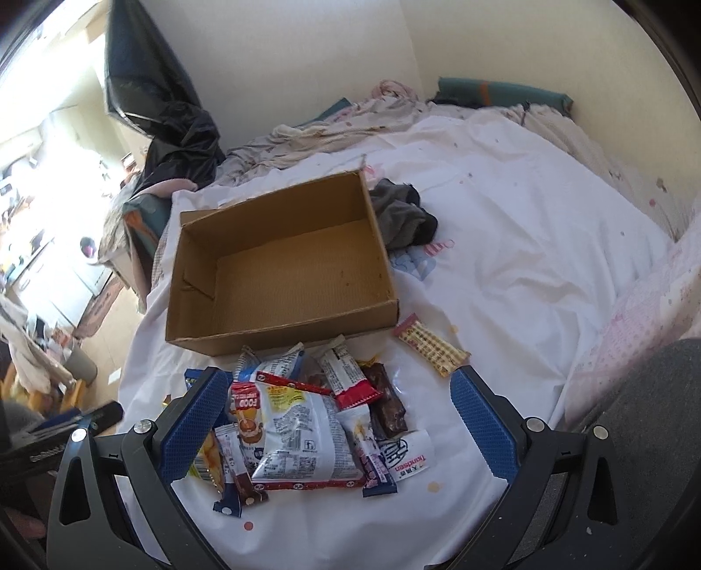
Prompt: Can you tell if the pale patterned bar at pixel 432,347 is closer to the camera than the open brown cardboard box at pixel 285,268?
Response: yes

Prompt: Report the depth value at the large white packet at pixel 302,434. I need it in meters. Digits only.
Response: 0.192

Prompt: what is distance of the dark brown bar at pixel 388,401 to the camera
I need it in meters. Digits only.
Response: 0.246

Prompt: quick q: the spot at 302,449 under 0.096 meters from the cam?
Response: no

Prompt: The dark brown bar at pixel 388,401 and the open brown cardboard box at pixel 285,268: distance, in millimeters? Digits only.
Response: 252

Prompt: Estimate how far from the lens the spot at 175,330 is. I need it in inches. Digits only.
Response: 12.1

